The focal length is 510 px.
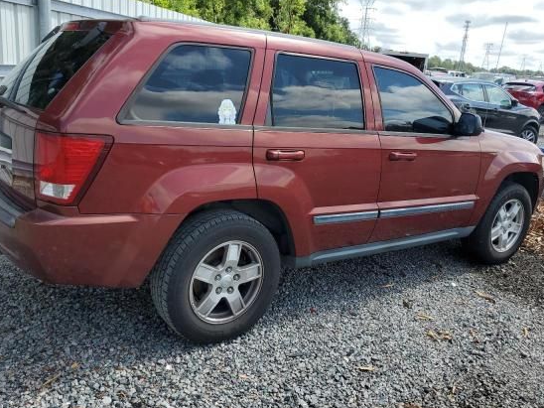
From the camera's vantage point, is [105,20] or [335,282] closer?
[105,20]

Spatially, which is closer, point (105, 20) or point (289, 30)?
point (105, 20)

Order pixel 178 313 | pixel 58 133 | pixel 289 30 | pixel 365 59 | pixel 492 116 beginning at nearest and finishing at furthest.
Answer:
pixel 58 133 → pixel 178 313 → pixel 365 59 → pixel 492 116 → pixel 289 30

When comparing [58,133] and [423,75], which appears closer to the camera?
[58,133]

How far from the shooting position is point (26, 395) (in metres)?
2.54

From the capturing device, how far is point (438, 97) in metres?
4.17

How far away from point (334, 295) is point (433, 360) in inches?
37.9

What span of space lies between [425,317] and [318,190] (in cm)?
130

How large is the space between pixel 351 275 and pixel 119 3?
6.59 meters

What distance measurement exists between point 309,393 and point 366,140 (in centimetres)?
173

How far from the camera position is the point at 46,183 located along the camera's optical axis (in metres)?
2.54

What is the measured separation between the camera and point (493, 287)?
4455 mm

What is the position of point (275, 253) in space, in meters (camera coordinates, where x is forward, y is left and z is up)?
(3.21, -0.02, -0.31)

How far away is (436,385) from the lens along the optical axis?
9.77 ft

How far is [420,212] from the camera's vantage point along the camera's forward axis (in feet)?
13.3

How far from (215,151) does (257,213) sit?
590 mm

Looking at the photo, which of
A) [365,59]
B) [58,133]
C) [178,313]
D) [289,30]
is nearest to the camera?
[58,133]

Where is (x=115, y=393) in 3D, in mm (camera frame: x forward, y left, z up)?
(2636, 805, -976)

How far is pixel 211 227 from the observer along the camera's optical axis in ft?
9.54

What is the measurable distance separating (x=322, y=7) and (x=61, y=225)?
36421mm

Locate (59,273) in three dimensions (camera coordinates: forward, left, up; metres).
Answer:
(2.65, 1.11, -0.36)

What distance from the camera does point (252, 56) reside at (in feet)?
10.1

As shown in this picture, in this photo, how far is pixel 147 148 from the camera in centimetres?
264
